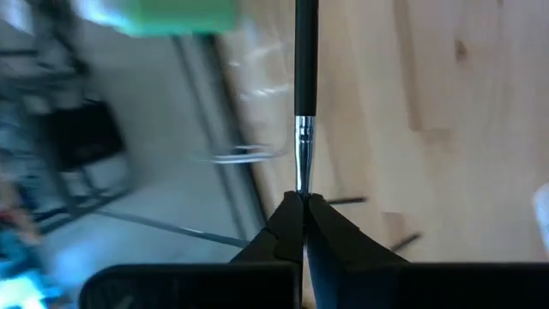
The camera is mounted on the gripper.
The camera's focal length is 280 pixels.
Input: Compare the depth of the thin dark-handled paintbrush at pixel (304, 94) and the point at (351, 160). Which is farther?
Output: the point at (351, 160)
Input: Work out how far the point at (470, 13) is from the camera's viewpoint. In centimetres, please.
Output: 22.3 centimetres
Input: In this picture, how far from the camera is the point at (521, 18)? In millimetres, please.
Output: 208 millimetres
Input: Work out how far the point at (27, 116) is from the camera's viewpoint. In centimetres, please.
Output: 206.5 centimetres
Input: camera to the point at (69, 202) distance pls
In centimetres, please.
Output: 225.6 centimetres
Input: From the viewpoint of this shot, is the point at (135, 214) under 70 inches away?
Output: no
